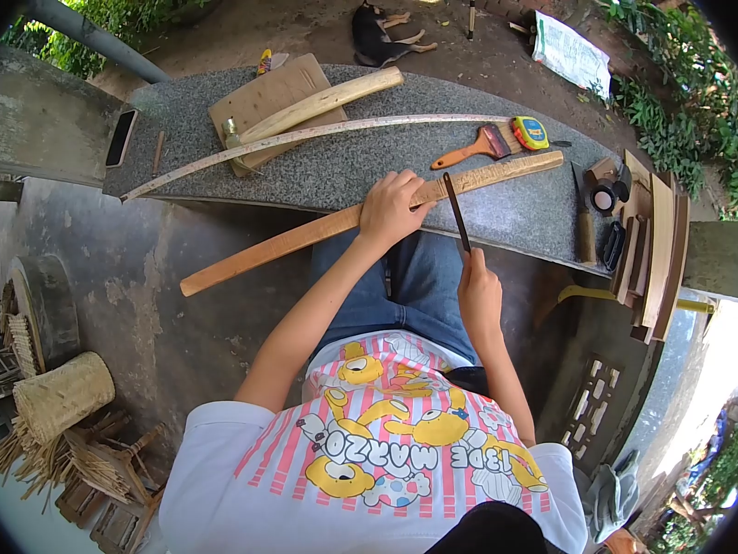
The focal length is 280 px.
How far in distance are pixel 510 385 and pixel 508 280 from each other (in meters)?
0.81

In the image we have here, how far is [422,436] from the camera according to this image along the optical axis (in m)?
0.22

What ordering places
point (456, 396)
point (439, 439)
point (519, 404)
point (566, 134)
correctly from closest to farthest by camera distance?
point (439, 439), point (456, 396), point (519, 404), point (566, 134)

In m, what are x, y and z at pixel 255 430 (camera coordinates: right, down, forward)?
(-0.115, 0.155, 0.239)

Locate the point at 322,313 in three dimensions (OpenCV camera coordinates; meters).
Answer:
(-0.065, 0.051, 0.388)

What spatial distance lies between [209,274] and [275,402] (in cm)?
25.2

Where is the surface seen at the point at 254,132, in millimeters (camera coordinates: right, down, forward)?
(-185, -238, 391)

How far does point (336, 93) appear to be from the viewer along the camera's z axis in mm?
386

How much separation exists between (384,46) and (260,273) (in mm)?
1473

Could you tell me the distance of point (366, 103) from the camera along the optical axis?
1.442 feet

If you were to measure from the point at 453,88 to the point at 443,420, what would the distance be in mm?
540

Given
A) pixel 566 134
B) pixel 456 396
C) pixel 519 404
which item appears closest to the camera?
pixel 456 396

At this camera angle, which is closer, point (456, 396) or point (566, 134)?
point (456, 396)

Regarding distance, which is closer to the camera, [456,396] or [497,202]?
[456,396]

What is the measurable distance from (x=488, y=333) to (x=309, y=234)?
0.998 feet

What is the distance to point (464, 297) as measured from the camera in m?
0.38

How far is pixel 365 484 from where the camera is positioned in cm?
17.7

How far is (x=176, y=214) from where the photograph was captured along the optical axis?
1035 mm

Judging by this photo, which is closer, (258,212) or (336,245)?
(336,245)

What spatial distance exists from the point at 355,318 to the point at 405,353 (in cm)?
12.2

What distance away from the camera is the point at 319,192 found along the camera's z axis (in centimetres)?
45.4

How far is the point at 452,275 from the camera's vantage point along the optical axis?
1.709 feet

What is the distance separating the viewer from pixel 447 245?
1.733ft
